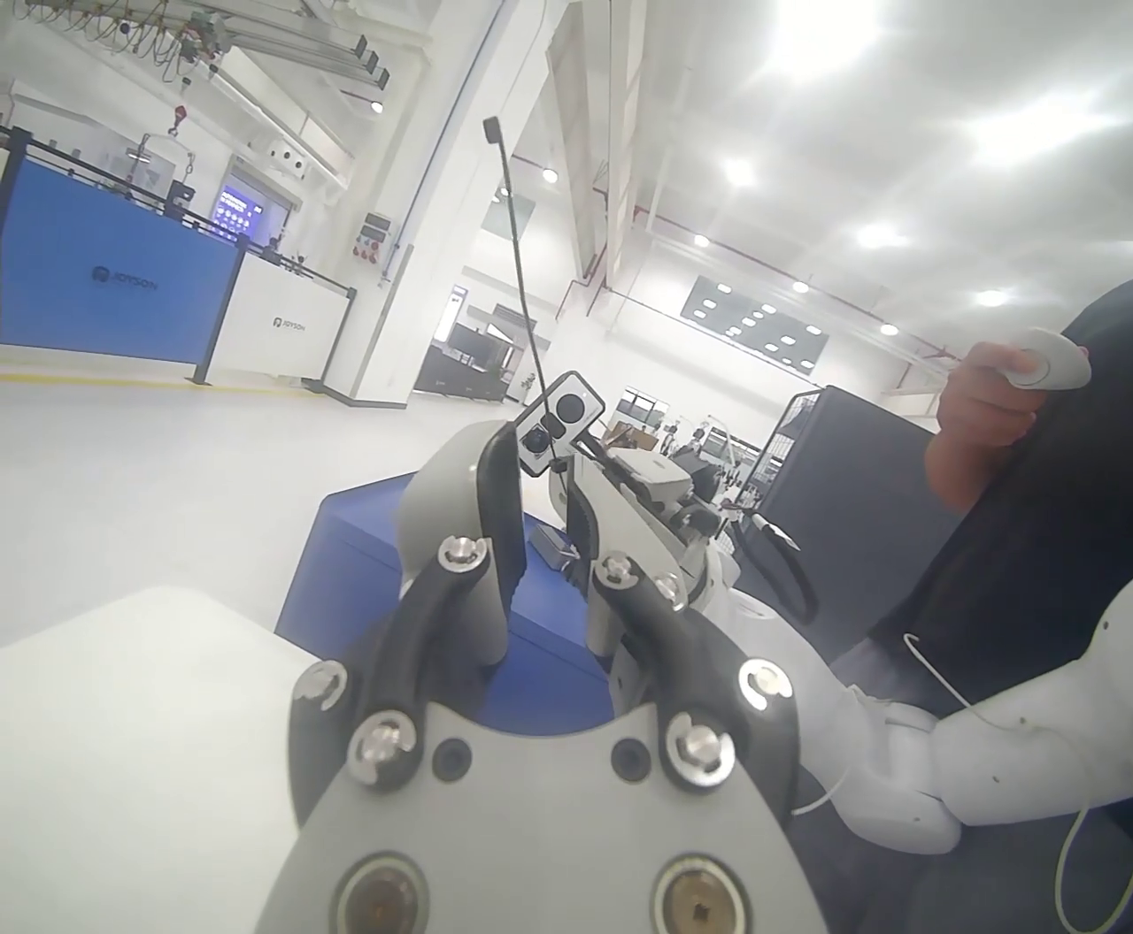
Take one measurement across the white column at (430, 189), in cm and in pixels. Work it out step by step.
Actual size ≈ 102.8 cm
Edges: (386, 174), (486, 209)
Apparent size = √((486 - 386)² + (209 - 174)²) = 106 px
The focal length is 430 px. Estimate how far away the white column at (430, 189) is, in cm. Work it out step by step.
Depth = focal length · actual size / apparent size = 430 · 102.8 / 106 = 417.0 cm
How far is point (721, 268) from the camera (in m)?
6.981
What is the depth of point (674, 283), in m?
7.391
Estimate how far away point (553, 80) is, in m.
4.720
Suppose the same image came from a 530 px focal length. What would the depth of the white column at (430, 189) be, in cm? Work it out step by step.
Depth = focal length · actual size / apparent size = 530 · 102.8 / 106 = 514.0 cm
